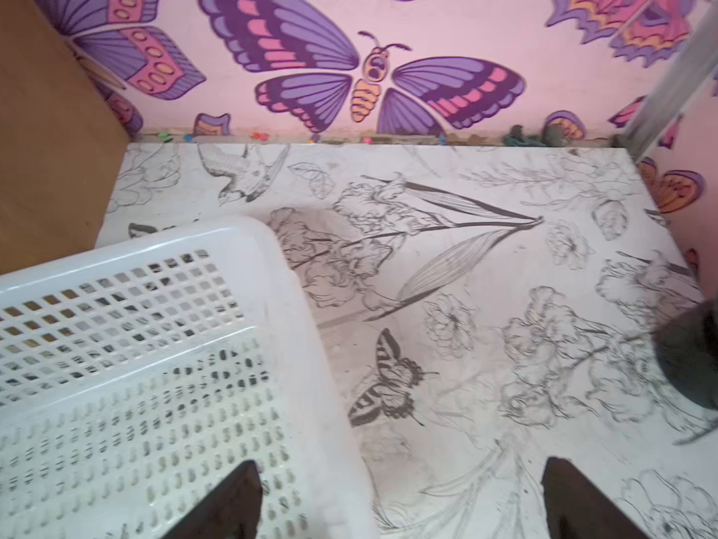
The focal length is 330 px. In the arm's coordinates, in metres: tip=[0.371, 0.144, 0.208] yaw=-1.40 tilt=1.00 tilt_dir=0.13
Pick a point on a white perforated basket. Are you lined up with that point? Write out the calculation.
White perforated basket: at (133, 363)
Where the gripper would land if it went straight down: (387, 495)
Gap right in the picture ≈ -0.217 m
Gap up in the picture ≈ 0.087 m
Picture right, in the arm's axes = (cos(yaw), sin(yaw)) = (cos(-1.40), sin(-1.40)) = (0.170, -0.985)
Picture up, in the arm's axes = (-sin(yaw), cos(yaw)) = (0.985, 0.170)
Move = gap right × picture right + gap up × picture up = -0.217 × (0.170, -0.985) + 0.087 × (0.985, 0.170) = (0.049, 0.229) m
New position = tip + move = (0.371, 0.144) + (0.049, 0.229) = (0.420, 0.373) m
Length of the move = √(0.049² + 0.229²) = 0.234 m
Lined up (within 0.02 m)? 0.234 ≥ 0.02, so no
